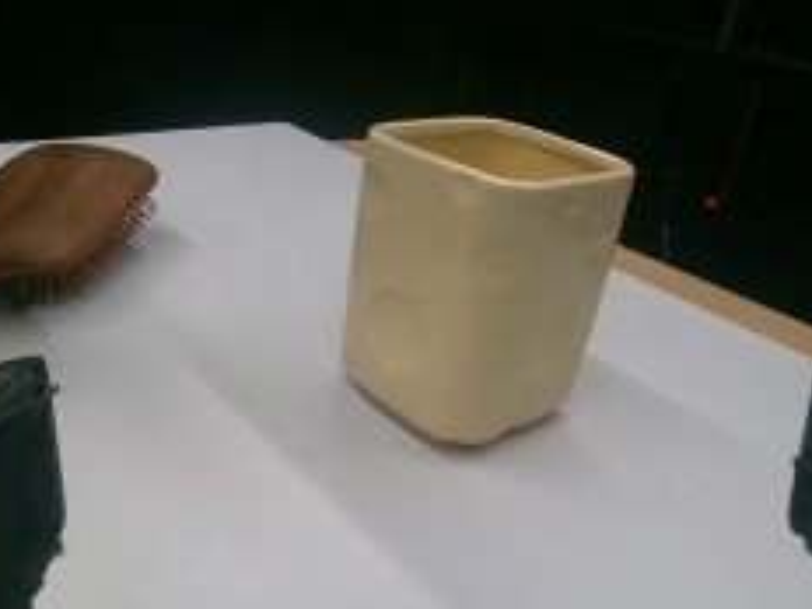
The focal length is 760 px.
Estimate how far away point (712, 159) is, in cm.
198.8
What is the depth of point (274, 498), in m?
0.264
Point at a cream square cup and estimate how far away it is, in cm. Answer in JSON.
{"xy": [491, 208], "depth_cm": 24.6}
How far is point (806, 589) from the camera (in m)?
0.252
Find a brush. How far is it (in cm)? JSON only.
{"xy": [68, 204], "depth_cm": 37.2}
